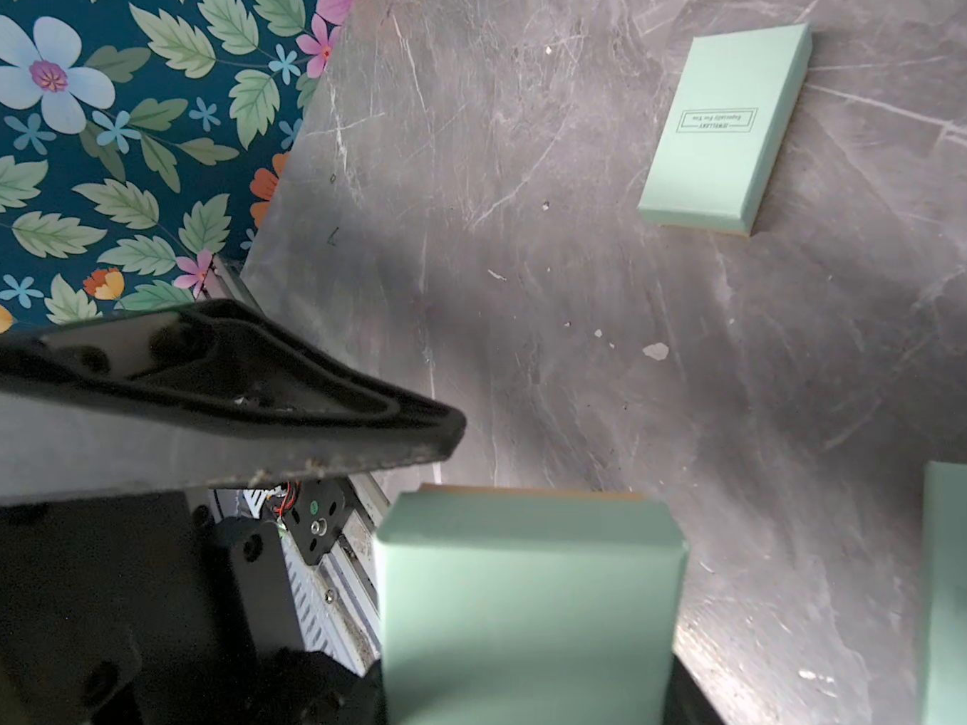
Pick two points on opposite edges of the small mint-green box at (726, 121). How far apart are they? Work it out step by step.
Real span ≈ 5.2 cm
Edges: (672, 104), (781, 140)
Span in the image = sqrt((781 - 672)^2 + (140 - 104)^2) = 115 px
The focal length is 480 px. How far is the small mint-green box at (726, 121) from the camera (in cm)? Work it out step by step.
Depth = focal length * real span / span in the image = 480 * 5.2 / 115 = 21.7 cm
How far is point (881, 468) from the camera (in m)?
0.189
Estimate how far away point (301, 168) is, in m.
0.503
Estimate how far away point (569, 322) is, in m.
0.284
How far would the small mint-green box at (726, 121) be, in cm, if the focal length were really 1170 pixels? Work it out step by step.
Depth = focal length * real span / span in the image = 1170 * 5.2 / 115 = 52.9 cm
